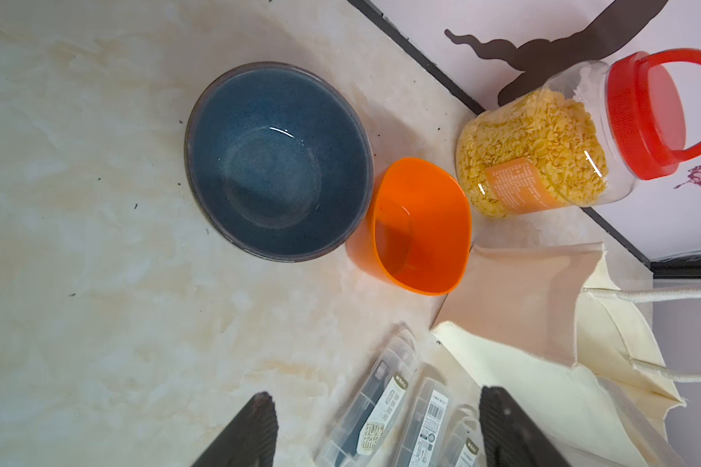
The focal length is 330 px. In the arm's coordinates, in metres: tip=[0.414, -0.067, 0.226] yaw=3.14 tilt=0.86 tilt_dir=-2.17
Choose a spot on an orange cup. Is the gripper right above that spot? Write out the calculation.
Orange cup: at (410, 187)
Spot straight below the gripper: (234, 341)
Gap right in the image: about 0.149 m
Gap up in the image: about 0.133 m
Image right, in the arm's axes = (cos(yaw), sin(yaw)) = (cos(3.14), sin(3.14)) = (-1.000, 0.002)
Image up, in the arm's axes = (-sin(yaw), cos(yaw)) = (-0.002, -1.000)
Move = gap right * image right + gap up * image up = 0.149 * (-1.000, 0.002) + 0.133 * (-0.002, -1.000) = (-0.149, -0.133) m
New position = tip + move = (0.414, -0.067) + (-0.149, -0.133) = (0.265, -0.200) m
Distance to move = sqrt((-0.149)^2 + (-0.133)^2) = 0.200 m
Lined up (within 0.02 m)? 0.200 >= 0.02, so no
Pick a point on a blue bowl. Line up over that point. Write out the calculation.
Blue bowl: at (224, 144)
Spot straight below the gripper: (234, 341)
Gap right in the image: about -0.022 m
Gap up in the image: about 0.144 m
Image right, in the arm's axes = (cos(yaw), sin(yaw)) = (cos(3.14), sin(3.14)) = (-1.000, 0.002)
Image up, in the arm's axes = (-sin(yaw), cos(yaw)) = (-0.002, -1.000)
Move = gap right * image right + gap up * image up = -0.022 * (-1.000, 0.002) + 0.144 * (-0.002, -1.000) = (0.022, -0.144) m
New position = tip + move = (0.414, -0.067) + (0.022, -0.144) = (0.436, -0.211) m
Distance to move = sqrt(0.022^2 + (-0.144)^2) = 0.146 m
Lined up to begin with (within 0.02 m)? 0.146 >= 0.02, so no
